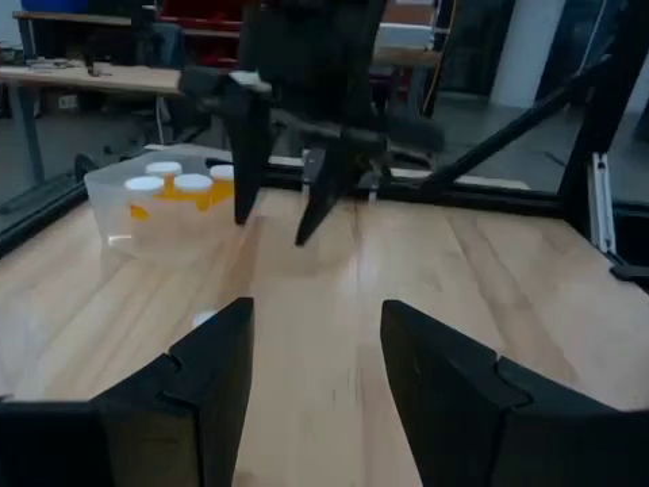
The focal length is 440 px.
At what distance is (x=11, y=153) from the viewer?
3.614 m

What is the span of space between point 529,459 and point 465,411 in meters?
0.014

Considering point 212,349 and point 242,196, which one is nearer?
point 212,349

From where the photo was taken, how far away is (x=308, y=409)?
0.318 metres

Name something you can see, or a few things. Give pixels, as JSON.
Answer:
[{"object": "clear tub", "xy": [176, 191]}]

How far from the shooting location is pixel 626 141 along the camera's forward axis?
5005 mm

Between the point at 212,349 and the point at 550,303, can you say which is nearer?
the point at 212,349

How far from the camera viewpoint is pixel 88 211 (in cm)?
57.0

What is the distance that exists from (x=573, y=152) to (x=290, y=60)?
59.6cm

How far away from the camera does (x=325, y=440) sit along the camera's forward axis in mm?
296

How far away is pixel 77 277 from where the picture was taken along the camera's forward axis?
42.8cm

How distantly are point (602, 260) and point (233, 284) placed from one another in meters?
0.483

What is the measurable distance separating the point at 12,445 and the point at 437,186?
730 mm

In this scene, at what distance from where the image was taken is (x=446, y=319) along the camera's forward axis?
44.1 centimetres

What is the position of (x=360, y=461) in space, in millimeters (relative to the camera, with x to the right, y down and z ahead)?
(23, 142, 285)

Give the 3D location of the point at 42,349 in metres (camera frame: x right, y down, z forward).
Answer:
(-0.228, 0.086, 0.332)

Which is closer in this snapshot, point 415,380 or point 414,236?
point 415,380

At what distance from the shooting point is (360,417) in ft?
1.044
